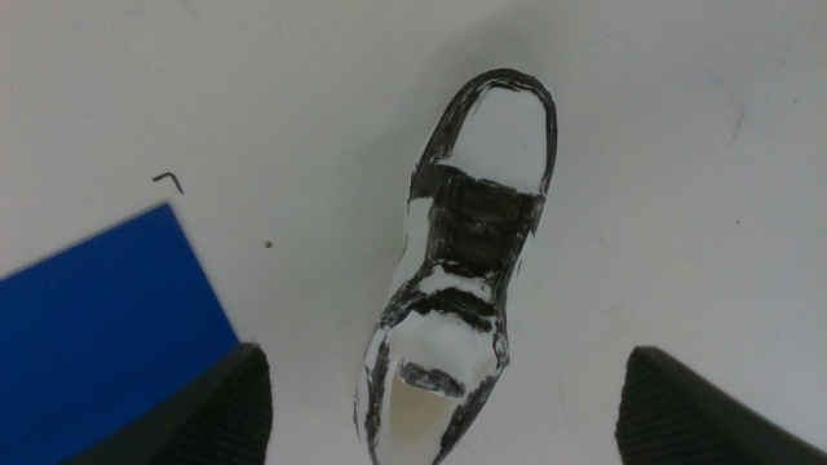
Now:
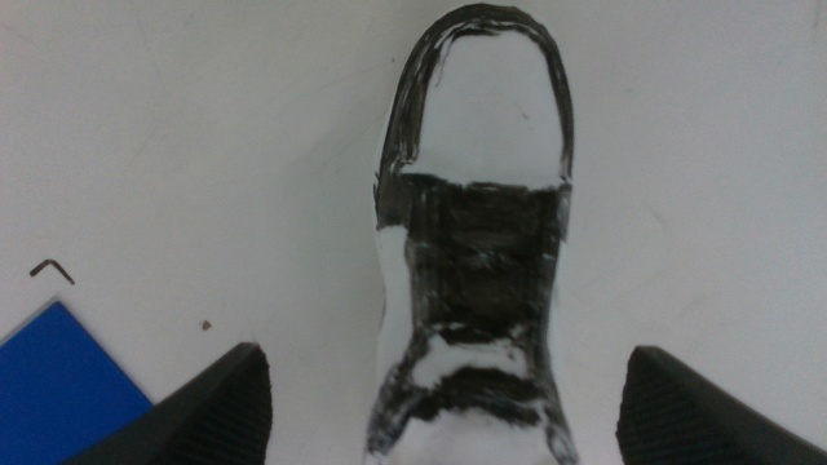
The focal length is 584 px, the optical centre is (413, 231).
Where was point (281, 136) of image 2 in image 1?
[355, 124]
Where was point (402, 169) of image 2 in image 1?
[438, 161]
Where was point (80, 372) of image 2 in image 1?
[170, 258]
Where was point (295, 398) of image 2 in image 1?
[317, 313]
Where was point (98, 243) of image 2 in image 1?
[209, 169]
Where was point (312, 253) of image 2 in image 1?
[355, 211]
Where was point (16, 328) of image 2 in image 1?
[130, 216]
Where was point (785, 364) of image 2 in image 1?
hidden
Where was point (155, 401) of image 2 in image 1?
[217, 292]
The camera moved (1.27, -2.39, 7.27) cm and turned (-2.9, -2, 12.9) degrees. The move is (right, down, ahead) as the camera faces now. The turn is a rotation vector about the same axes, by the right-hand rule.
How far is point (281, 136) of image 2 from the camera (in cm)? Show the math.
Match in image 1: (355, 124)
Lens distortion: small
With the camera's turn undone = (355, 124) rotated by (2.9, 2, -12.9) degrees = (349, 107)
Disparity in x = 349 - 281 = 68 px
Pixels from centre = 349 - 413 = -64 px
Depth = (focal length × move right - pixels from centre × move ahead) / disparity = (584 × 1.27 - (-64) × 7.27) / 68 = (741.68 - (-465.28)) / 68 = 1206.96 / 68 = 17.7 cm
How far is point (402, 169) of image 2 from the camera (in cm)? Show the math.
Match in image 1: (438, 161)
Lens distortion: small
With the camera's turn undone = (438, 161) rotated by (2.9, 2, -12.9) degrees = (439, 125)
Disparity in y = 125 - 169 = -44 px
Pixels from centre = 125 - 231 = -106 px
Depth = (focal length × move down - pixels from centre × move ahead) / disparity = (584 × (-2.39) - (-106) × 7.27) / (-44) = (-1395.76 - (-770.62)) / (-44) = -625.14 / (-44) = 14.2 cm
